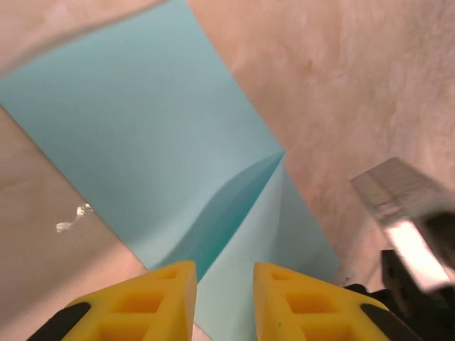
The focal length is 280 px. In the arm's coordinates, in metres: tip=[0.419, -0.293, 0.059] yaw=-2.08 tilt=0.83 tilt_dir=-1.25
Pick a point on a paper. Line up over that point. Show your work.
Paper: at (136, 109)
Where the gripper would land: (171, 256)
Error right in the picture ~ -0.019 m
Error up in the picture ~ 0.065 m
Picture right, in the arm's axes = (cos(yaw), sin(yaw)) = (cos(-2.08), sin(-2.08)) = (-0.487, -0.873)
Picture up, in the arm's axes = (-sin(yaw), cos(yaw)) = (0.873, -0.487)
Move = error right * picture right + error up * picture up = -0.019 * (-0.487, -0.873) + 0.065 * (0.873, -0.487) = (0.066, -0.015) m
New position = tip + move = (0.419, -0.293) + (0.066, -0.015) = (0.485, -0.308) m
Distance to move = sqrt(0.066**2 + (-0.015)**2) = 0.068 m
Lined up already (within 0.02 m)? 0.068 >= 0.02, so no
